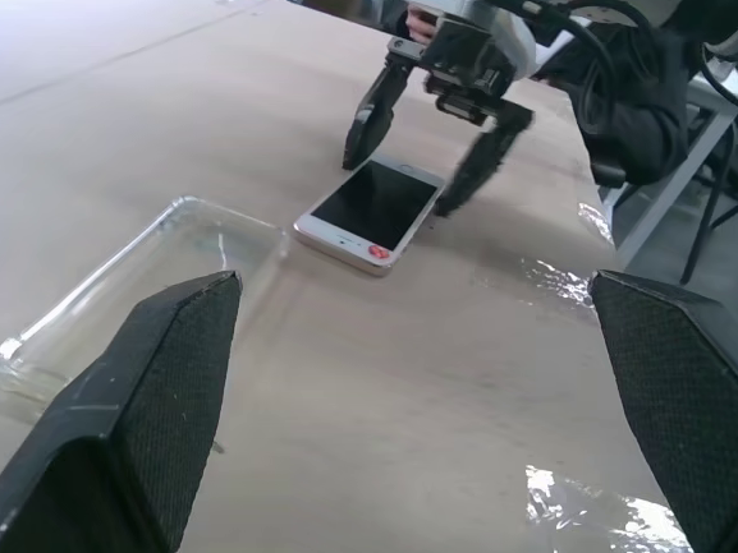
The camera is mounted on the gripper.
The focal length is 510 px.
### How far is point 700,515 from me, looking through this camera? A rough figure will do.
3 inches

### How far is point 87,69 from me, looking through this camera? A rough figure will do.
14 inches

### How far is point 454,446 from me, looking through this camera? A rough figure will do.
7 inches

